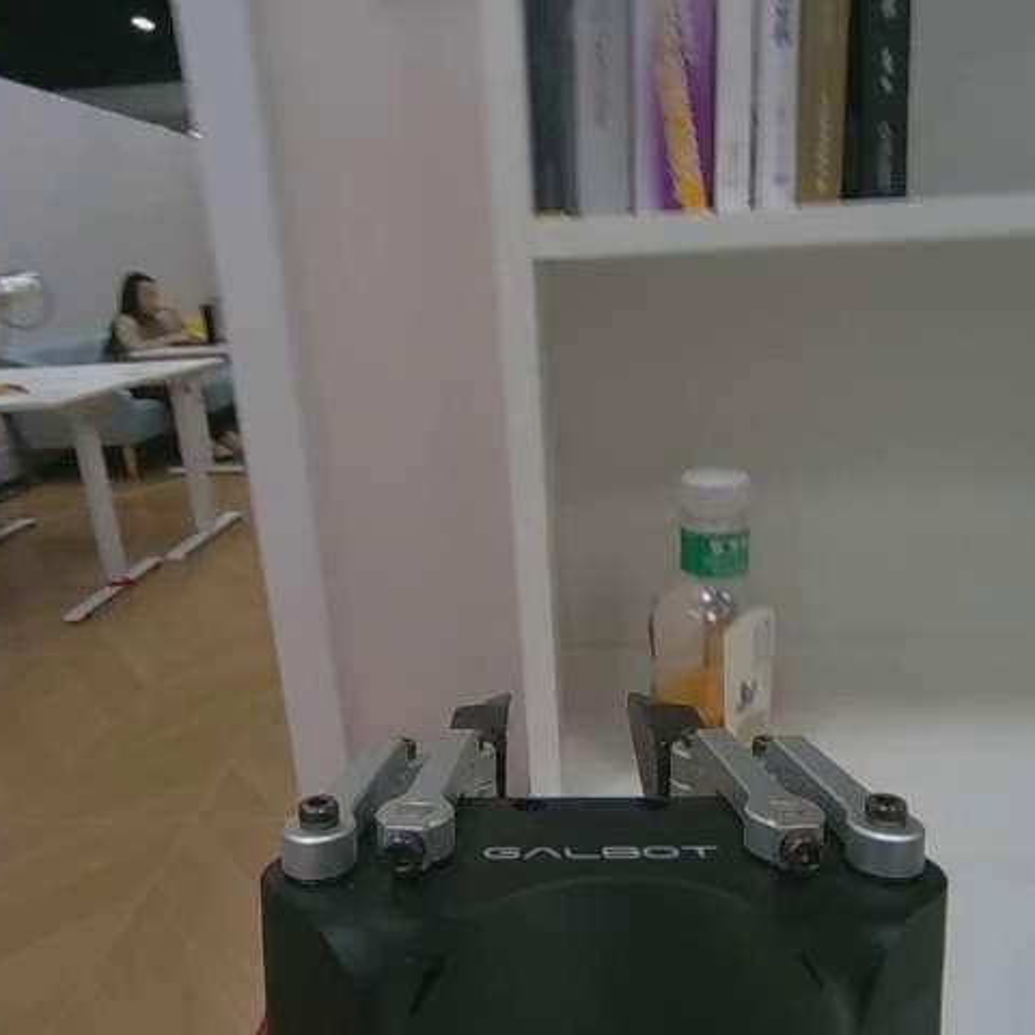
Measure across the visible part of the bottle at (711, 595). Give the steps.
Real size ≈ 4.4 cm
Edges: (667, 588), (741, 600)
Apparent size = sqrt((741 - 667)^2 + (600 - 588)^2) = 75 px
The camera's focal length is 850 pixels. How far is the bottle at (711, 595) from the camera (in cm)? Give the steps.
Distance from the camera = focal length * real size / apparent size = 850 * 4.4 / 75 = 49.9 cm
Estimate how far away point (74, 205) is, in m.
5.17
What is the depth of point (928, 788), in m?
0.53
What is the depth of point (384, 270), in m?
0.66
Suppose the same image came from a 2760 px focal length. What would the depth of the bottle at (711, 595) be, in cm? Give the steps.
Distance from the camera = focal length * real size / apparent size = 2760 * 4.4 / 75 = 161.9 cm
